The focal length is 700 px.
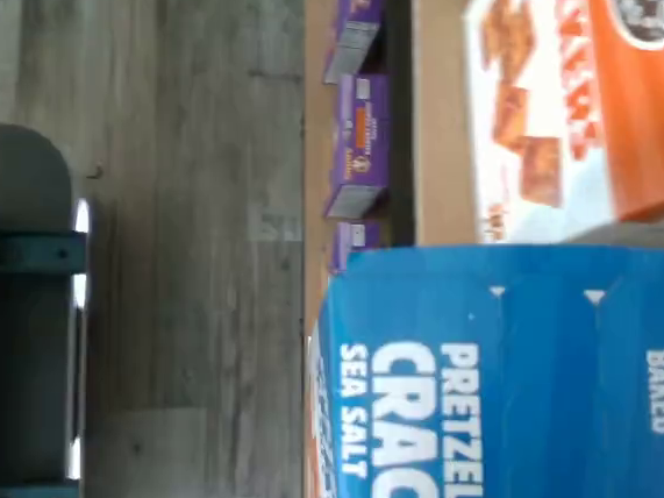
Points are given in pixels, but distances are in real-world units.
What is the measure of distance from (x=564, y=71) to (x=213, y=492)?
880 mm

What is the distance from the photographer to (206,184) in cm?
107.0

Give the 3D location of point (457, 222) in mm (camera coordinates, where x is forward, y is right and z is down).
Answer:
(358, 64, -13)

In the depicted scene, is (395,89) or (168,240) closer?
(395,89)

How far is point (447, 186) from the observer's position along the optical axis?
36.0 centimetres

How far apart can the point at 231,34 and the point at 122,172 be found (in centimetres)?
28.0

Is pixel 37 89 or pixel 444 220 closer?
pixel 444 220

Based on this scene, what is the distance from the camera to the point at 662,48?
19.7 centimetres

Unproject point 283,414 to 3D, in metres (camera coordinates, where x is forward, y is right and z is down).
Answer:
(1.026, -0.072, 0.243)

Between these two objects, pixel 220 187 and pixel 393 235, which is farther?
pixel 220 187

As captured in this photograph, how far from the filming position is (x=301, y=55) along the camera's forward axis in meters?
1.13

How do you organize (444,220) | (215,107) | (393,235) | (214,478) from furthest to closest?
(215,107), (214,478), (393,235), (444,220)

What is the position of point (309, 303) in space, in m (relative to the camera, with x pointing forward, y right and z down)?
(0.990, -0.031, 0.077)

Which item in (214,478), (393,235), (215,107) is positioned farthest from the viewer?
(215,107)

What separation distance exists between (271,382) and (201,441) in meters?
0.13

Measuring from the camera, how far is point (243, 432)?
3.327 feet

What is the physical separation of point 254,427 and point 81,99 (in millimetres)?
552

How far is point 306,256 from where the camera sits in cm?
100.7

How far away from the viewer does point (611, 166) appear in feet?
0.75

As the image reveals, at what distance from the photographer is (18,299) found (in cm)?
69.0

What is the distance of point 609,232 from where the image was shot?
244mm

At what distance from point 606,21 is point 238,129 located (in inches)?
35.58

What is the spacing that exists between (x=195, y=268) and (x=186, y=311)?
0.07 meters
